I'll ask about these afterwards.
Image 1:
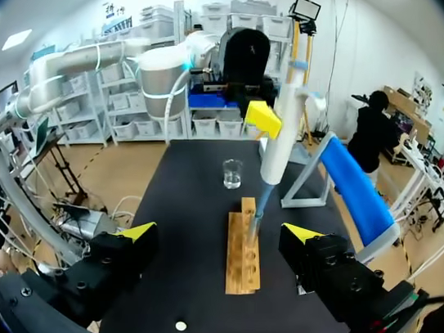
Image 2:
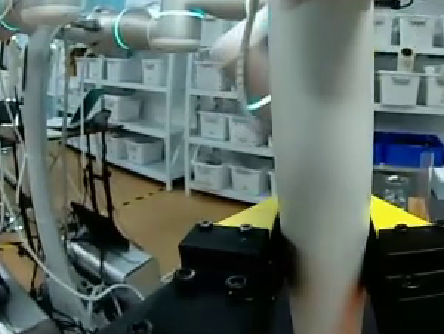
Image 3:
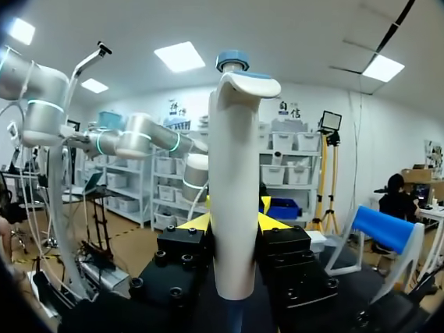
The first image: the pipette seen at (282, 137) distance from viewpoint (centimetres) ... 18
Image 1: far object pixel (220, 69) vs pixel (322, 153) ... pixel (322, 153)
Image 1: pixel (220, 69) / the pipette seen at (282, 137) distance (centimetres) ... 13
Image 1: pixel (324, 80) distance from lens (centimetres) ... 196
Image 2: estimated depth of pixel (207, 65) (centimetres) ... 256
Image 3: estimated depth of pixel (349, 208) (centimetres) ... 206
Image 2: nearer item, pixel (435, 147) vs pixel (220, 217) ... pixel (435, 147)
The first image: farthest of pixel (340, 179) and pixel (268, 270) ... pixel (268, 270)
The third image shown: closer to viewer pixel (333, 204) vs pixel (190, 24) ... pixel (190, 24)
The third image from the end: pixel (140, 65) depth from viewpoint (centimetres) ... 28
